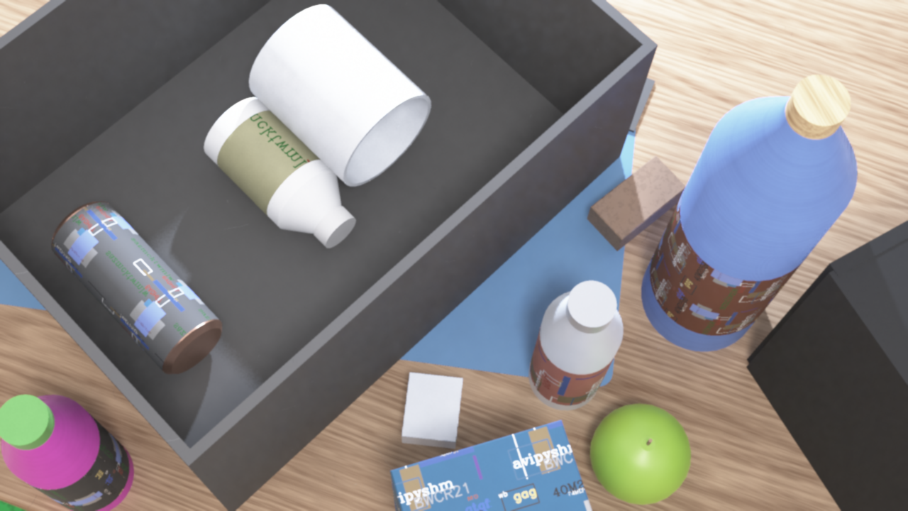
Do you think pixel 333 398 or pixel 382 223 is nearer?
pixel 333 398

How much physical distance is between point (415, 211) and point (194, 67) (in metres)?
0.216

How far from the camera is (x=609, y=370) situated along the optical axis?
0.917 m

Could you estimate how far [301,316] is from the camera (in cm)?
92.4

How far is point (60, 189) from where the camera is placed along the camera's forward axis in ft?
3.136

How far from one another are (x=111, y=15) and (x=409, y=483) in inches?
15.75

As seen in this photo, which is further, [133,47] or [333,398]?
[133,47]

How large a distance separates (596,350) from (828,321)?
5.60 inches

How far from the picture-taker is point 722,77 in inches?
39.65

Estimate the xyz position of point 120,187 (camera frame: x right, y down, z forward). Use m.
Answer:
(-0.256, -0.052, 0.958)

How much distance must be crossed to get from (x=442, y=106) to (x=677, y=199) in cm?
19.8

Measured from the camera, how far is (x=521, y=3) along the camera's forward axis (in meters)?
0.911

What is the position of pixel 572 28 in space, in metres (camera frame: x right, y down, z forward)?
(0.084, -0.159, 0.879)

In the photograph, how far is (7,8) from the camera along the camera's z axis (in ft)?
3.332

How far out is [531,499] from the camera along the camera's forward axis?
711mm

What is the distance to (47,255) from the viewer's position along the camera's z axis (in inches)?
36.87

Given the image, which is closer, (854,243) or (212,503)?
(212,503)

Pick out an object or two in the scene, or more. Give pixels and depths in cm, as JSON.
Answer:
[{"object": "mug", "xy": [338, 94], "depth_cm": 87.1}, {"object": "bottle", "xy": [575, 346], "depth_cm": 78.6}]
